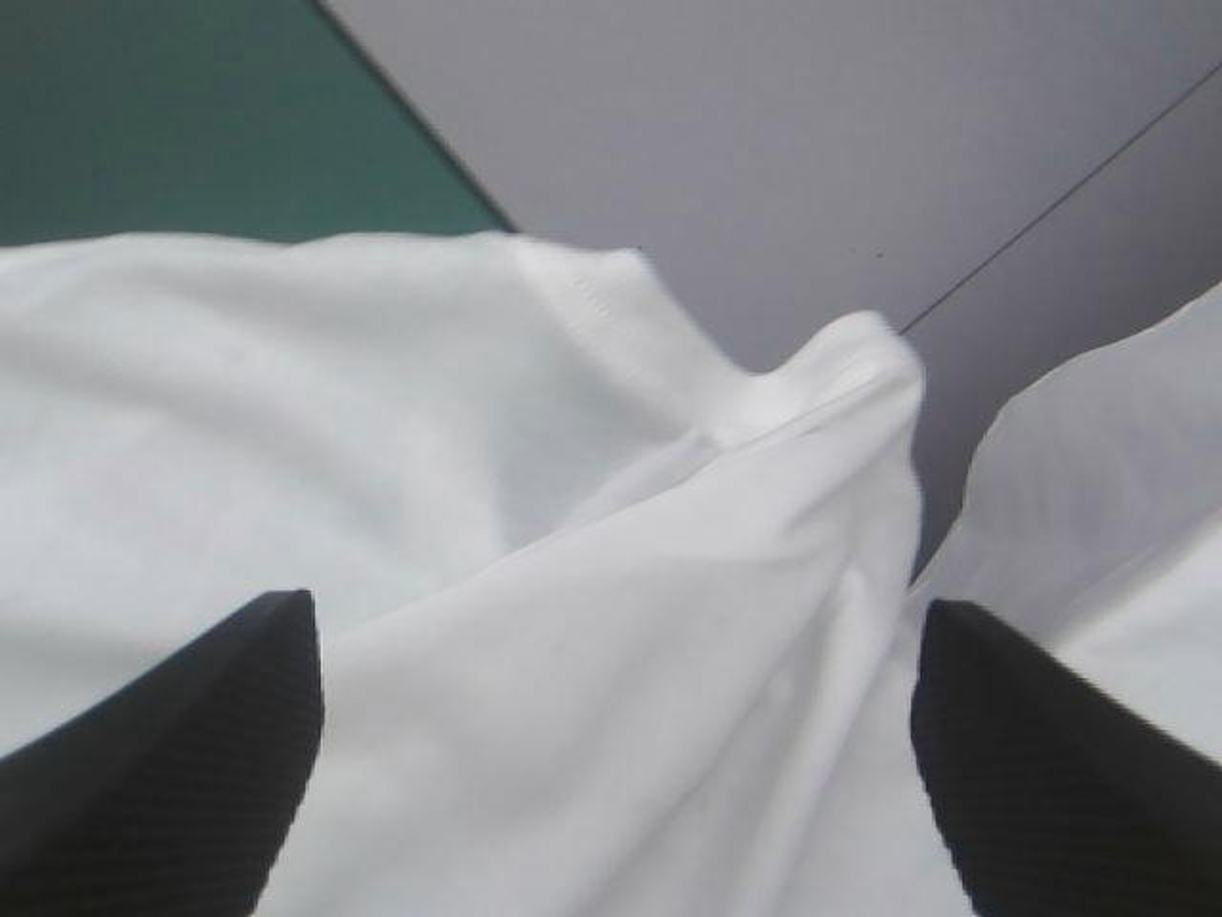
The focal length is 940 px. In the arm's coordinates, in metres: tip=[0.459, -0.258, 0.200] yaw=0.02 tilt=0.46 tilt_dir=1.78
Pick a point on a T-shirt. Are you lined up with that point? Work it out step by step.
T-shirt: at (571, 572)
Going straight down, the gripper lands at: (655, 578)
Offset right in the picture ≈ -0.022 m
Offset up in the picture ≈ 0.000 m
Picture right, in the arm's axes = (cos(yaw), sin(yaw)) = (cos(0.02), sin(0.02)) = (1.000, 0.020)
Picture up, in the arm's axes = (-sin(yaw), cos(yaw)) = (-0.020, 1.000)
Move = offset right × picture right + offset up × picture up = -0.022 × (1.000, 0.020) + 0.000 × (-0.020, 1.000) = (-0.022, 0.000) m
New position = tip + move = (0.459, -0.258) + (-0.022, 0.000) = (0.437, -0.258) m
Length of the move = √((-0.022)² + 0.000²) = 0.022 m
Lined up (within 0.02 m)? 0.022 ≥ 0.02, so no
